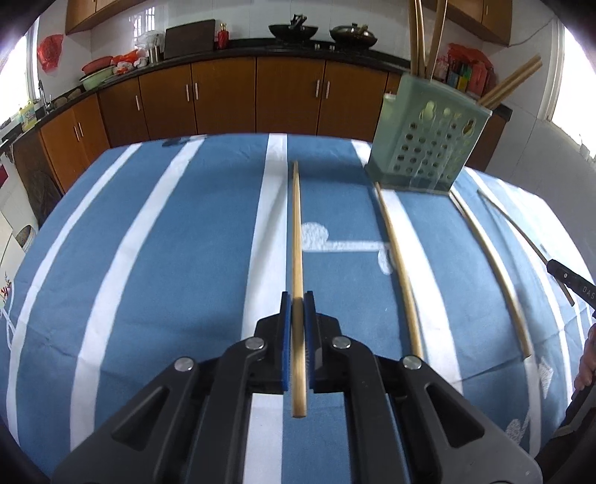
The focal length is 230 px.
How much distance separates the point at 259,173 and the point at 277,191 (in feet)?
0.14

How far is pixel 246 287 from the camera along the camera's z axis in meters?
0.16

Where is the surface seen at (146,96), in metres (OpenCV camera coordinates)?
(-0.932, -0.907, 0.963)

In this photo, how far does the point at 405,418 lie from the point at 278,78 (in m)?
1.37

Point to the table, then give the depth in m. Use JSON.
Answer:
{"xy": [148, 260], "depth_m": 0.164}

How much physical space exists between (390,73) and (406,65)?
0.68 meters

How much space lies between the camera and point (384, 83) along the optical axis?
3.376 feet

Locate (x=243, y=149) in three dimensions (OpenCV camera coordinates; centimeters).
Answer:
(-7.5, -13.0, 29.5)

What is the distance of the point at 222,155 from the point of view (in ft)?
0.92

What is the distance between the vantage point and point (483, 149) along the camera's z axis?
1.28 meters

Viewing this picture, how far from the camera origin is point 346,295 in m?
0.16

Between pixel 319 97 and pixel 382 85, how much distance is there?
0.39 meters

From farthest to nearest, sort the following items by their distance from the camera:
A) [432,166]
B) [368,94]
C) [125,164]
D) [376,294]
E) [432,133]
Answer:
[368,94]
[125,164]
[432,166]
[432,133]
[376,294]

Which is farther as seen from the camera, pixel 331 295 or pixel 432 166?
pixel 432 166

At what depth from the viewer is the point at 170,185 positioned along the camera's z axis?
0.23 metres

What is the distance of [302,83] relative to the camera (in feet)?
3.45

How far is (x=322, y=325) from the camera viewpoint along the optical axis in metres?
0.09
